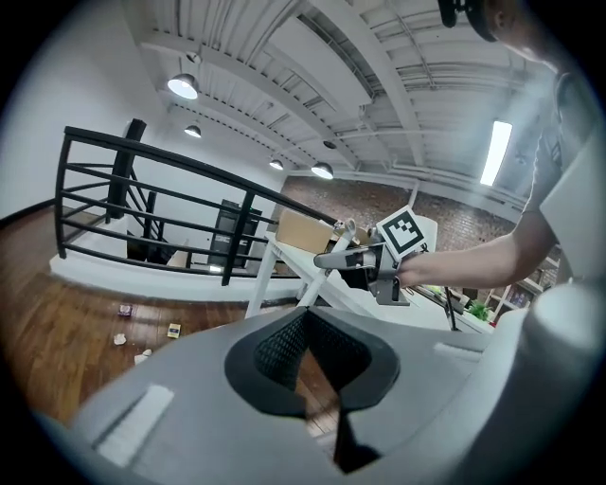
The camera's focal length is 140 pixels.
the spot at (174,231) observed depth	14.1 ft.
the spot at (329,186) distance to camera	15.3 ft.
farther item, the spot at (189,210) vs the spot at (288,280)	The spot at (189,210).
range to the spot at (226,194)	17.6 ft.
estimated 3D distance, the spot at (226,194) to the spot at (174,231)	8.2 ft.
the spot at (301,247) depth value	2.0 ft.
